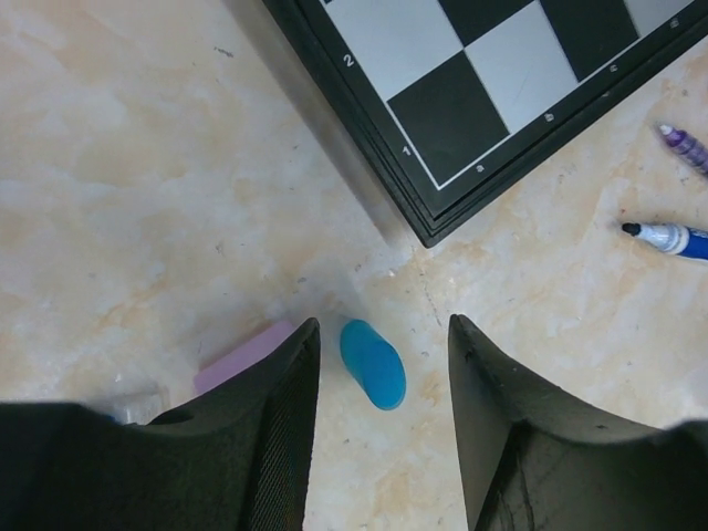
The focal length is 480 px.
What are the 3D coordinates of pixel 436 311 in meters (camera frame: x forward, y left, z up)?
(0.198, -0.035, -0.019)

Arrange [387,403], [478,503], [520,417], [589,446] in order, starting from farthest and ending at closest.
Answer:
[387,403] → [478,503] → [520,417] → [589,446]

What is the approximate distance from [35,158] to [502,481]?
0.548 feet

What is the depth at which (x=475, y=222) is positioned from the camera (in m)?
0.198

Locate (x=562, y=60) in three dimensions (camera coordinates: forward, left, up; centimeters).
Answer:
(17.5, -7.9, 7.8)

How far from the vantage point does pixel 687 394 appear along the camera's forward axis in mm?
236

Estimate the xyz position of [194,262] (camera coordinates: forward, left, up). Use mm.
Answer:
(175, 57, 1)

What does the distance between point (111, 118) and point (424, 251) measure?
0.121 meters

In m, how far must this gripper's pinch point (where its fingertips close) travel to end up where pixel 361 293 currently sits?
0.043

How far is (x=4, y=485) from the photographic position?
3.2cm

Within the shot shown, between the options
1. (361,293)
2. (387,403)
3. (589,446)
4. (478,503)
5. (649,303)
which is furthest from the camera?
(649,303)

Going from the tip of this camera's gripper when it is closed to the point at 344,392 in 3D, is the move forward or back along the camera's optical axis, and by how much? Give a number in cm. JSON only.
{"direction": "forward", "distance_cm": 4.4}

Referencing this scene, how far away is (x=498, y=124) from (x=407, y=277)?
2.68 inches

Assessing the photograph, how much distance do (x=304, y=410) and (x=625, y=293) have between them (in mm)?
185

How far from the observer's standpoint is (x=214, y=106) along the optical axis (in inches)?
6.70

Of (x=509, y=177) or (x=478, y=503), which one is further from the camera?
(x=509, y=177)

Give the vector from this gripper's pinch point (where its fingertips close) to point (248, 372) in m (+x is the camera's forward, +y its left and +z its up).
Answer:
(-0.048, 0.033, -0.003)

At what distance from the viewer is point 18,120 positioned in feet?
0.518

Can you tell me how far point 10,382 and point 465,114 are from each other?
18.0 centimetres

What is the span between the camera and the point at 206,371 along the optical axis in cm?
18.0

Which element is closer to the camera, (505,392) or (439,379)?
(505,392)

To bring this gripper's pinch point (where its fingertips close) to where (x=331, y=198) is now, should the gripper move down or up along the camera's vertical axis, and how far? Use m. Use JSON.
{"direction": "up", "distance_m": 0.045}

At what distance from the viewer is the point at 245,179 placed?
17.5 centimetres

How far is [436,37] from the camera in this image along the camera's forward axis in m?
0.164

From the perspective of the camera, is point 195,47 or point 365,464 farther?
point 365,464

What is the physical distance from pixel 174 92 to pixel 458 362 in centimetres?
13.0

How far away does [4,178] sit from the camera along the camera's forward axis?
6.26 inches
